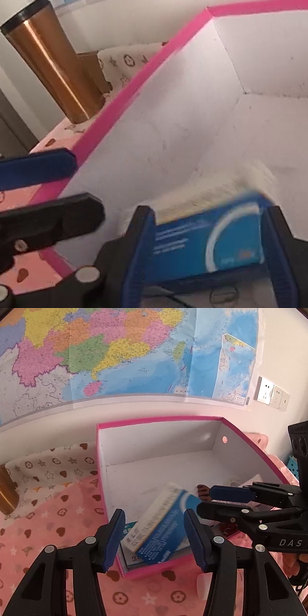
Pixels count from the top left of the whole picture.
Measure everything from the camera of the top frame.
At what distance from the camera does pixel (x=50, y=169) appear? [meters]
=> 0.173m.
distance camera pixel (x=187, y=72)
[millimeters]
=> 257mm.
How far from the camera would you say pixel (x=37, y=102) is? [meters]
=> 1.272m.
